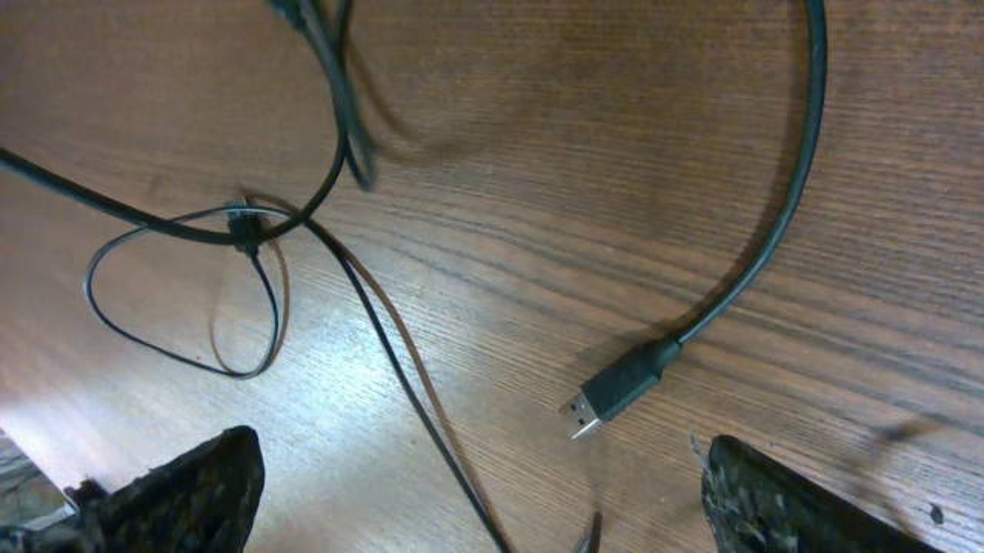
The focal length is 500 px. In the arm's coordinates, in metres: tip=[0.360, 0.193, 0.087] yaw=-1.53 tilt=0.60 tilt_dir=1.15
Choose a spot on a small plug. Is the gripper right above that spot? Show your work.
Small plug: pixel (623, 381)
Where the gripper would land: (631, 334)
Offset right in the picture ≈ -0.001 m
Offset up in the picture ≈ -0.017 m
Picture right, in the arm's axes = (cos(yaw), sin(yaw)) = (cos(-1.53), sin(-1.53)) = (0.041, -0.999)
Picture up, in the arm's axes = (-sin(yaw), cos(yaw)) = (0.999, 0.041)
Move = offset right · picture right + offset up · picture up = -0.001 · (0.041, -0.999) + (-0.017) · (0.999, 0.041) = (-0.017, 0.000) m
Goal = tip + move = (0.360, 0.193) + (-0.017, 0.000) = (0.343, 0.193) m
Distance to move = √((-0.017)² + 0.000²) = 0.017 m
Lined up (within 0.02 m)? 0.017 < 0.02, so yes
